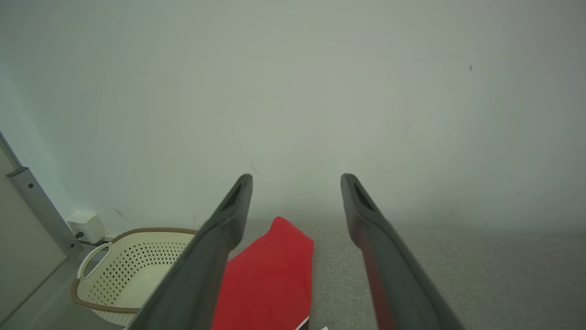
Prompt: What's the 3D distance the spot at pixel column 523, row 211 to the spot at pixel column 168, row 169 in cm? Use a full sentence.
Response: From the spot at pixel column 523, row 211 to the spot at pixel column 168, row 169 it is 73.9 cm.

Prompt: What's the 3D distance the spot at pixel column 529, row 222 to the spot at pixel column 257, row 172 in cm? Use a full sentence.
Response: From the spot at pixel column 529, row 222 to the spot at pixel column 257, row 172 it is 56.6 cm.

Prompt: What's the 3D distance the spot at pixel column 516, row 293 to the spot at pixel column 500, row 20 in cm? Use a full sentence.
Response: From the spot at pixel column 516, row 293 to the spot at pixel column 500, row 20 it is 36.3 cm.

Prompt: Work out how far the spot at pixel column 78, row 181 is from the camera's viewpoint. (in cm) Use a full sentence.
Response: The distance from the camera to the spot at pixel column 78, row 181 is 55.1 cm.

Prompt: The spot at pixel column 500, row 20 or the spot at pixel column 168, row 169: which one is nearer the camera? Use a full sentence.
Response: From the camera's viewpoint, the closer of the spot at pixel column 500, row 20 and the spot at pixel column 168, row 169 is the spot at pixel column 500, row 20.

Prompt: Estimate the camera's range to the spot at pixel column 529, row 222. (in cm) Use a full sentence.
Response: Measured from the camera, the spot at pixel column 529, row 222 is 42.5 cm away.

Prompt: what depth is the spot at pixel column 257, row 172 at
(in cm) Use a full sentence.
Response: The spot at pixel column 257, row 172 lies at roughly 46.3 cm from the camera.

